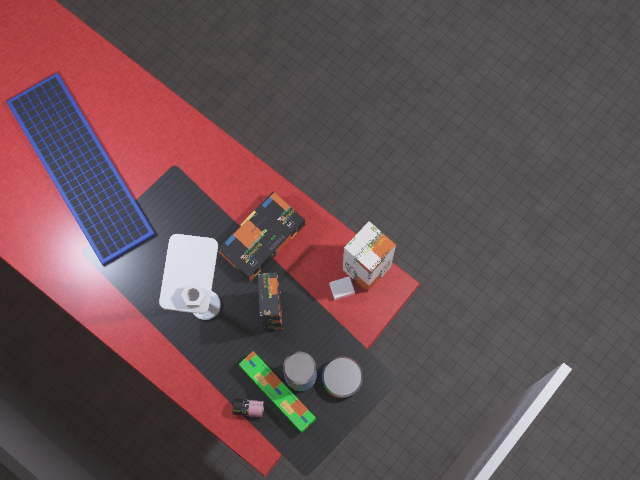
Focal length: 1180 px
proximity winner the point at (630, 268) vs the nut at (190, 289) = nut at (190, 289)
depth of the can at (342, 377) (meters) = 2.42
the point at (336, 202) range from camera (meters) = 3.47
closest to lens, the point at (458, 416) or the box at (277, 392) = box at (277, 392)
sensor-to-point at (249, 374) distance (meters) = 2.42
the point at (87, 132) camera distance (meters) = 2.57
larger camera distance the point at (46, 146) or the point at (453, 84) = point at (453, 84)
